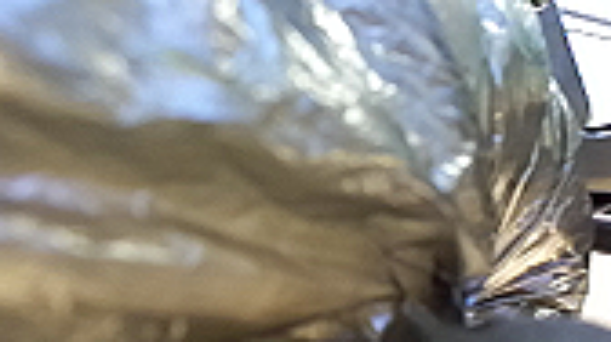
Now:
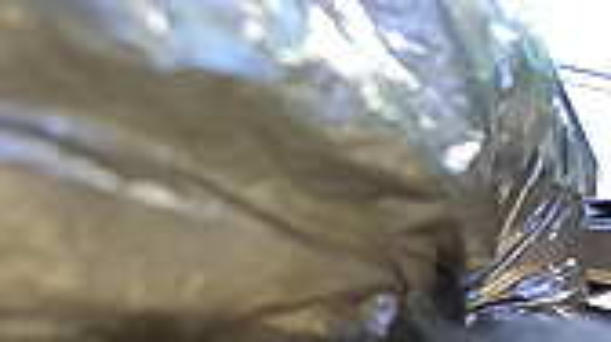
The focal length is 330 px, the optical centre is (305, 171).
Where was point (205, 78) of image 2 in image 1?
moved
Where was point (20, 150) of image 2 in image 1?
out of view
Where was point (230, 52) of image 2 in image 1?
moved
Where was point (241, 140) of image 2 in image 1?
moved
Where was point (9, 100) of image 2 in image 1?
out of view
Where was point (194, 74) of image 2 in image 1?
moved
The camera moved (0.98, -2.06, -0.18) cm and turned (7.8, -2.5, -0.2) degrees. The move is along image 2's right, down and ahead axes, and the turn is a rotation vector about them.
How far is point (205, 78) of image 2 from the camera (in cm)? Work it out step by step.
Same point in image 1: it moved, so can't triangulate
Depth ≈ 6.4 cm
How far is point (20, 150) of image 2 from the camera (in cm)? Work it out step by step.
Same point in image 1: out of view, so can't triangulate
Depth ≈ 5.3 cm
